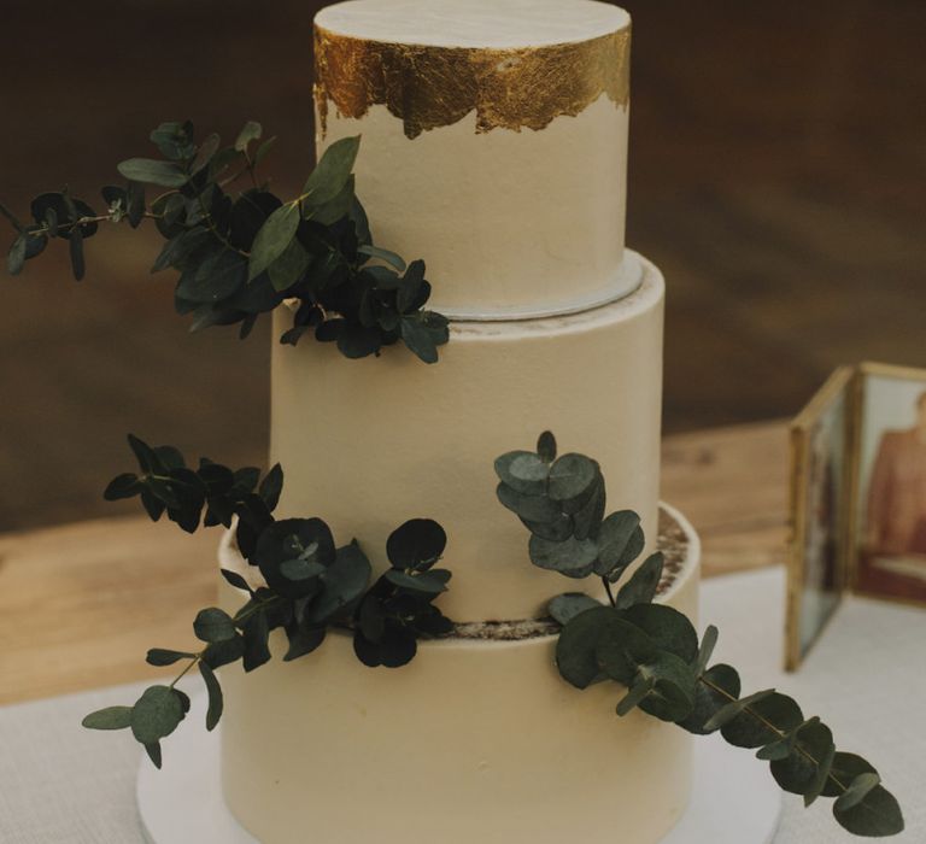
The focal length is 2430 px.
Say how far the framed photograph at column 819, row 514 is from the bottom tier of cake at column 452, row 740. Use a full sentence.

Between the framed photograph at column 819, row 514 and the bottom tier of cake at column 452, row 740, the distance is 1.4 ft.

Say how far the middle tier of cake at column 469, row 423 is from the eucalyptus sprig at column 669, row 642. Use a full sentence.

The real-world distance between the middle tier of cake at column 469, row 423 and the eucalyptus sprig at column 669, row 642 is approximately 0.5 ft.

For this photo, is the framed photograph at column 819, row 514 or the eucalyptus sprig at column 669, row 642 closer to the camera? Use a full sentence.

Of the framed photograph at column 819, row 514 and the eucalyptus sprig at column 669, row 642, the lower depth value goes to the eucalyptus sprig.

Let me check the distance from the point at column 921, row 563 to the point at column 505, row 410. Use a full sentence.

Taking depth into account, the point at column 921, row 563 and the point at column 505, row 410 are 1.8 ft apart.

How far away from the viewer does the bottom tier of cake at column 452, row 740 sit? Use a full sentence.

The bottom tier of cake at column 452, row 740 appears at a camera distance of 4.0 ft.

